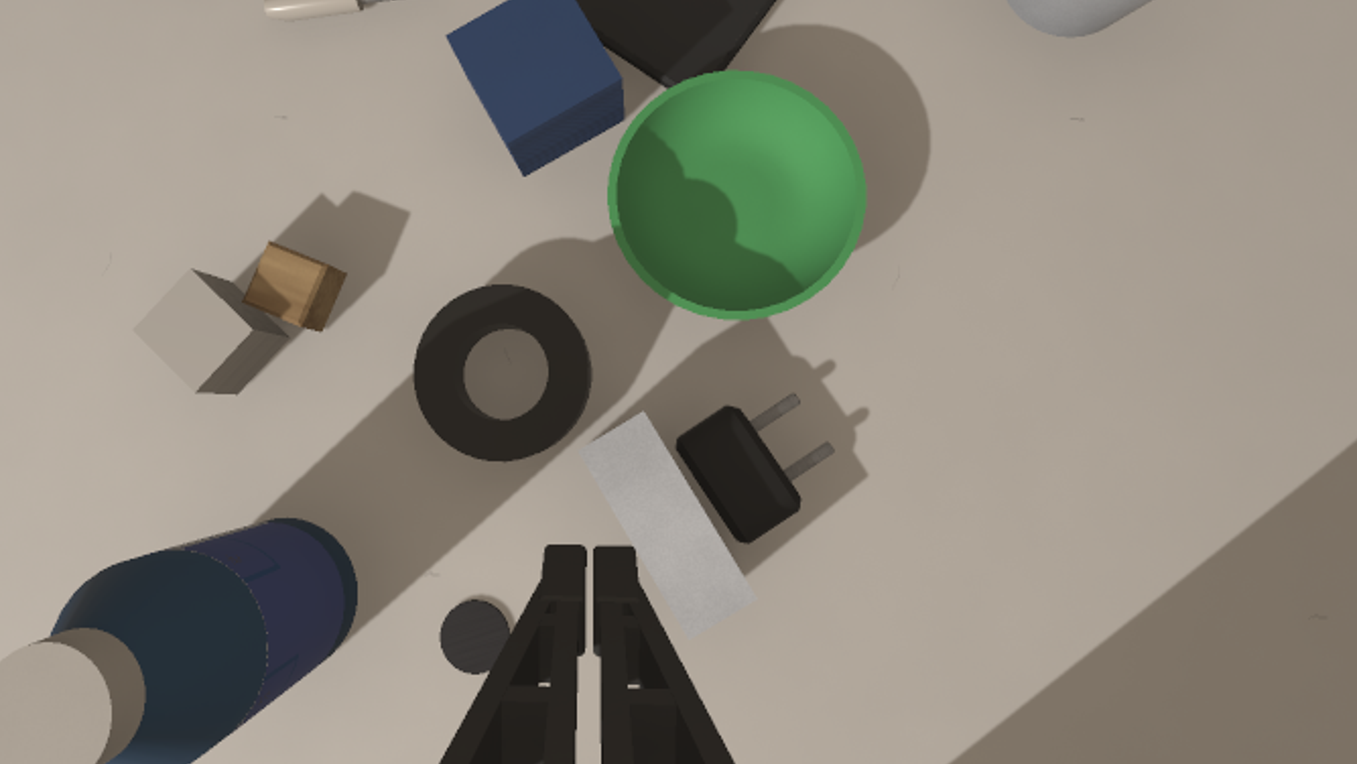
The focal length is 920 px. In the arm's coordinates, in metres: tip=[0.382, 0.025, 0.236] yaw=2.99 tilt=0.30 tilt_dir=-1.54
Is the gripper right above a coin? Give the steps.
Coin: pixel (474, 637)
Spot straight below the gripper: (614, 495)
Error right in the picture ~ -0.049 m
Error up in the picture ~ -0.051 m
Picture right, in the arm's axes = (cos(yaw), sin(yaw)) = (cos(2.99), sin(2.99)) = (-0.989, 0.151)
Picture up, in the arm's axes = (-sin(yaw), cos(yaw)) = (-0.151, -0.989)
Move = error right * picture right + error up * picture up = -0.049 * (-0.989, 0.151) + (-0.051) * (-0.151, -0.989) = (0.056, 0.043) m
Goal = tip + move = (0.382, 0.025) + (0.056, 0.043) = (0.438, 0.068) m
Distance to move = sqrt(0.056**2 + 0.043**2) = 0.071 m
Lined up (within 0.02 m)? 0.071 >= 0.02, so no
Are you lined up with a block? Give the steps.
Block: pixel (667, 525)
Spot straight below the gripper: (614, 495)
Error right in the picture ~ 0.016 m
Error up in the picture ~ -0.009 m
Picture right, in the arm's axes = (cos(yaw), sin(yaw)) = (cos(2.99), sin(2.99)) = (-0.989, 0.151)
Picture up, in the arm's axes = (-sin(yaw), cos(yaw)) = (-0.151, -0.989)
Move = error right * picture right + error up * picture up = 0.016 * (-0.989, 0.151) + (-0.009) * (-0.151, -0.989) = (-0.014, 0.011) m
Goal = tip + move = (0.382, 0.025) + (-0.014, 0.011) = (0.368, 0.036) m
Distance to move = sqrt((-0.014)**2 + 0.011**2) = 0.018 m
Lined up (within 0.02 m)? 0.018 < 0.02, so yes
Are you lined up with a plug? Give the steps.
Plug: pixel (746, 470)
Spot straight below the gripper: (614, 495)
Error right in the picture ~ 0.041 m
Error up in the picture ~ 0.007 m
Picture right, in the arm's axes = (cos(yaw), sin(yaw)) = (cos(2.99), sin(2.99)) = (-0.989, 0.151)
Picture up, in the arm's axes = (-sin(yaw), cos(yaw)) = (-0.151, -0.989)
Move = error right * picture right + error up * picture up = 0.041 * (-0.989, 0.151) + 0.007 * (-0.151, -0.989) = (-0.042, -0.001) m
Goal = tip + move = (0.382, 0.025) + (-0.042, -0.001) = (0.340, 0.024) m
Distance to move = sqrt((-0.042)**2 + (-0.001)**2) = 0.042 m
Lined up (within 0.02 m)? 0.042 >= 0.02, so no
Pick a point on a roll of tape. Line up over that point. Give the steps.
Roll of tape: pixel (451, 358)
Spot straight below the gripper: (614, 495)
Error right in the picture ~ -0.055 m
Error up in the picture ~ 0.042 m
Picture right, in the arm's axes = (cos(yaw), sin(yaw)) = (cos(2.99), sin(2.99)) = (-0.989, 0.151)
Picture up, in the arm's axes = (-sin(yaw), cos(yaw)) = (-0.151, -0.989)
Move = error right * picture right + error up * picture up = -0.055 * (-0.989, 0.151) + 0.042 * (-0.151, -0.989) = (0.048, -0.050) m
Goal = tip + move = (0.382, 0.025) + (0.048, -0.050) = (0.430, -0.025) m
Distance to move = sqrt(0.048**2 + (-0.050)**2) = 0.069 m
Lined up before moving (within 0.02 m)? 0.069 >= 0.02, so no
